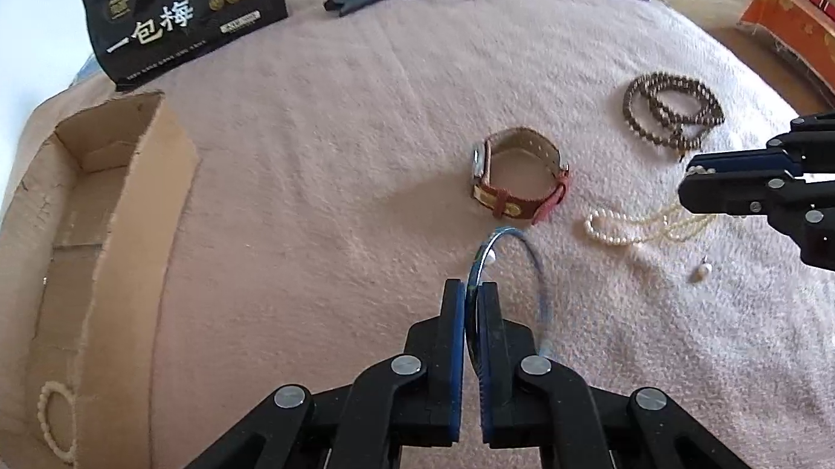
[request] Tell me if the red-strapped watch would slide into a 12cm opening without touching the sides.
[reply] yes
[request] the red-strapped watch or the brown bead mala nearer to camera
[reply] the red-strapped watch
